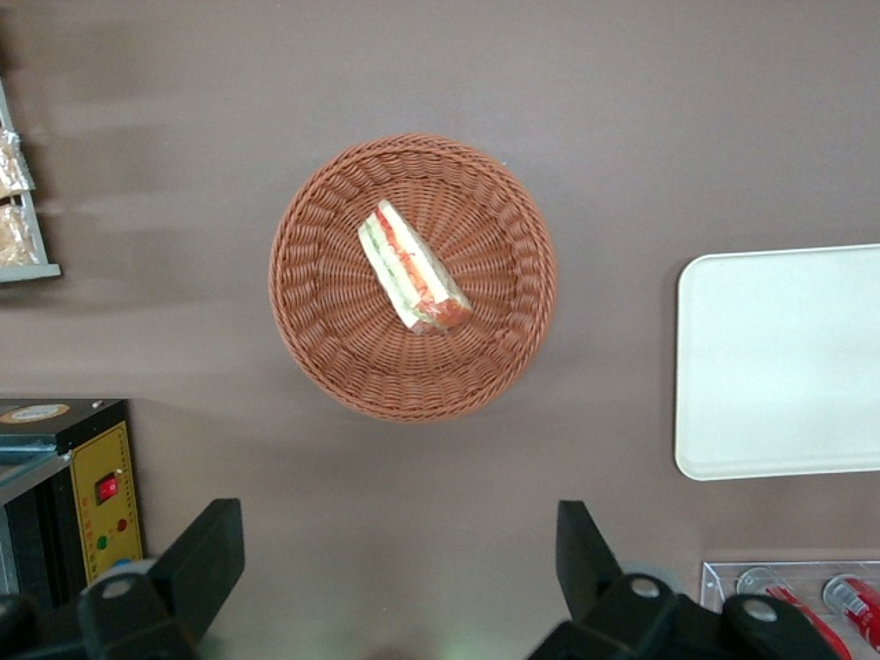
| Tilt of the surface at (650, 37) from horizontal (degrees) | 0 |
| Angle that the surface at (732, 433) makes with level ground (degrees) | 1 |
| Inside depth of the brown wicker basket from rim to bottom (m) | 0.046 |
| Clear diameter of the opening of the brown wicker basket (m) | 0.274 |
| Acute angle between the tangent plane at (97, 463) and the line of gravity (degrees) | 1 |
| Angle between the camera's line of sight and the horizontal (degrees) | 80 |
